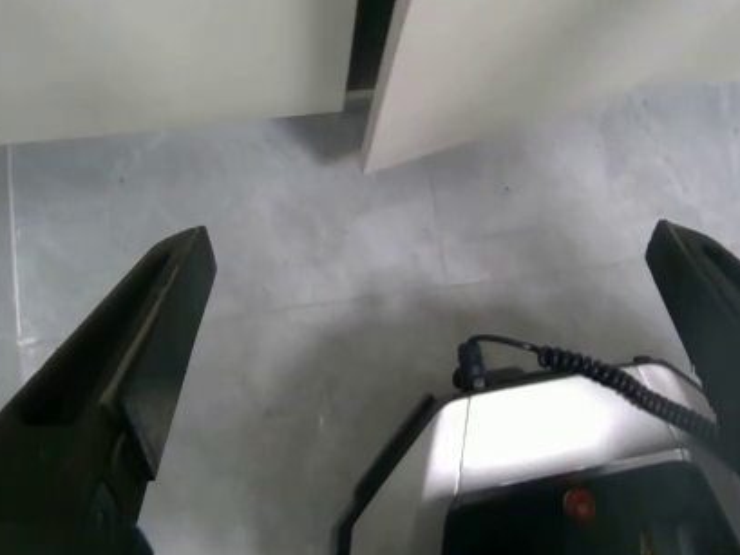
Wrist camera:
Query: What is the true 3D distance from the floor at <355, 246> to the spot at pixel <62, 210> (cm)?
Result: Estimated: 38.5 centimetres.
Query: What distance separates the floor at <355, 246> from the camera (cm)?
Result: Roughly 81.7 centimetres.
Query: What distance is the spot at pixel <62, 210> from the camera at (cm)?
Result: Approximately 77.5 centimetres.
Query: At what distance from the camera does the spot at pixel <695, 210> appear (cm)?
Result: 88.4 centimetres or so.
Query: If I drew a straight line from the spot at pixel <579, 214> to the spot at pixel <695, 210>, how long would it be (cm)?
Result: roughly 19.3 centimetres
